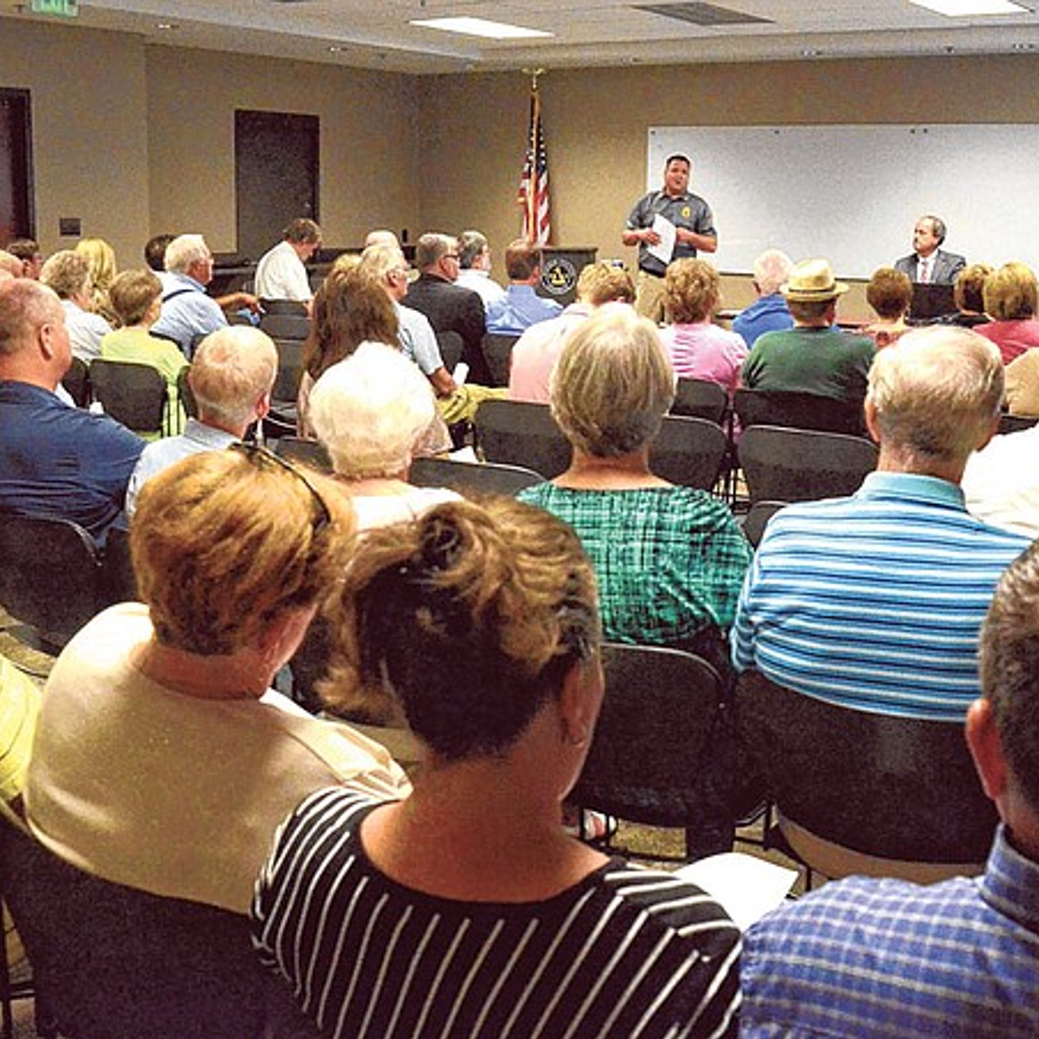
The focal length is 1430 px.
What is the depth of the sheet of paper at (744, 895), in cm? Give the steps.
Opposite edges: (675, 872), (797, 877)
Physical size ≈ 14.6 cm
Apparent size = sqrt((797 - 675)^2 + (877 - 872)^2) = 122 px
Distance from the camera = focal length * physical size / apparent size = 1430 * 14.6 / 122 = 171.1 cm
